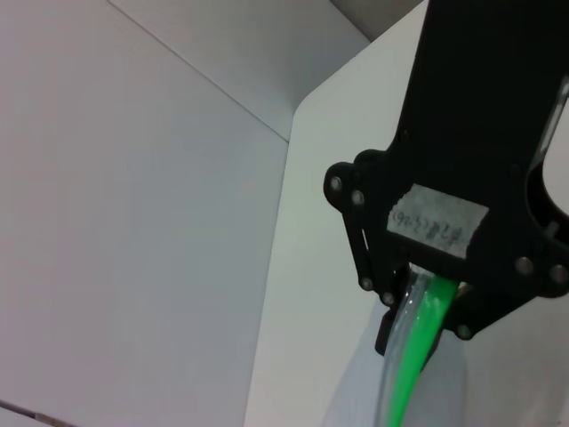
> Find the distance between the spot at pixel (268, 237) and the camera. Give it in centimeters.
55.0 cm
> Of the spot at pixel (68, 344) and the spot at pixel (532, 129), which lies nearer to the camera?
the spot at pixel (532, 129)
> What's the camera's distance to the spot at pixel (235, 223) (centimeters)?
52.4 cm
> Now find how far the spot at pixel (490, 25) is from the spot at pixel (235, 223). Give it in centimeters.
42.6 cm
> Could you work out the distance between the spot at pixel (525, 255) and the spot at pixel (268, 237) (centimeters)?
43.9 cm
